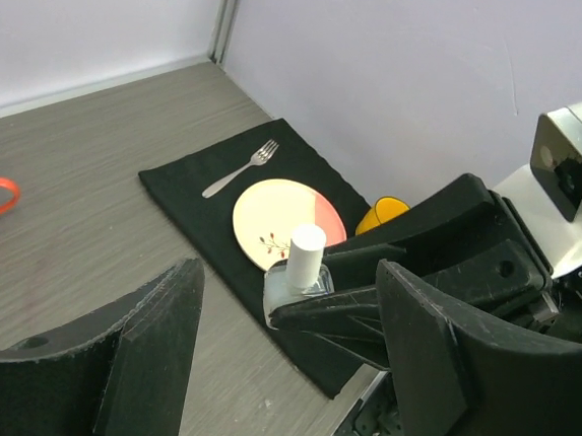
Q1. Find the distance between point (409, 204) and the camera.
A1. about 79.8cm

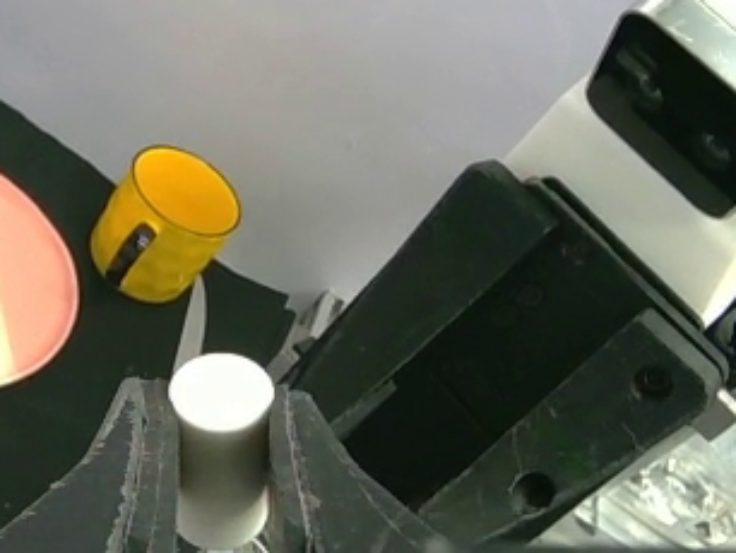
Q2. Find the distance between point (393, 145) and the camera.
A2. about 74.2cm

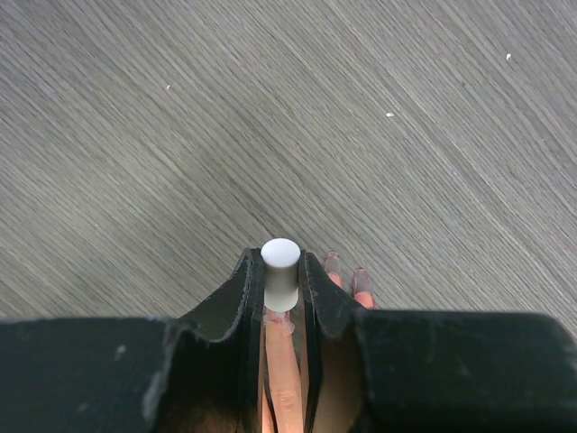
Q3. Find the distance between point (418, 197) and the camera.
A3. about 18.8cm

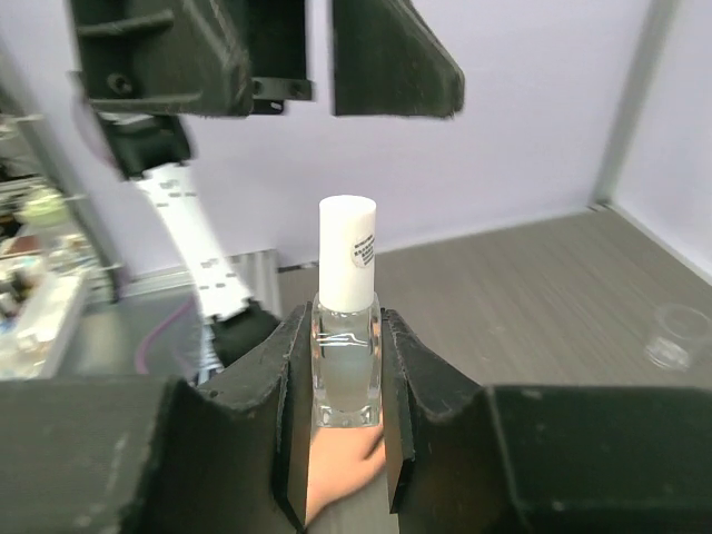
Q4. Find the distance between point (586, 211) and the camera.
A4. about 89.0cm

